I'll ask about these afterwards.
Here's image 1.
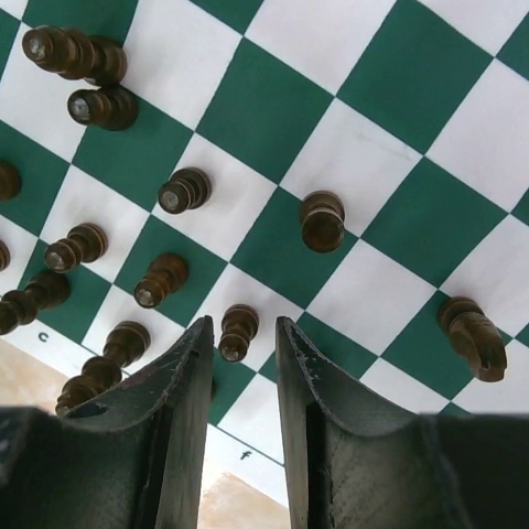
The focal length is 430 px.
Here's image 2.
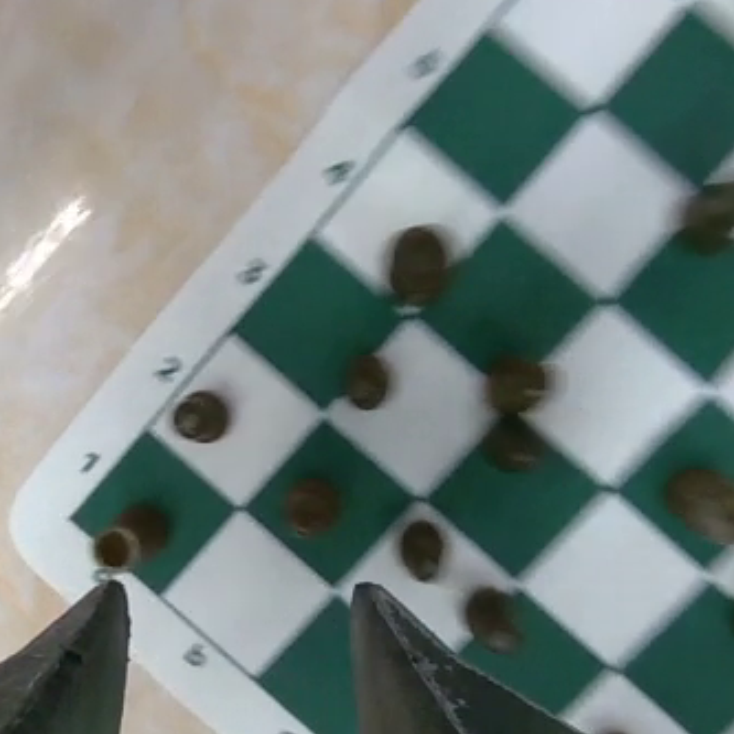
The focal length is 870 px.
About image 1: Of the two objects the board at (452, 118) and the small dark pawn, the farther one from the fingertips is the board.
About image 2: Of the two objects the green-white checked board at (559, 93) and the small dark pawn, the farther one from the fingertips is the green-white checked board.
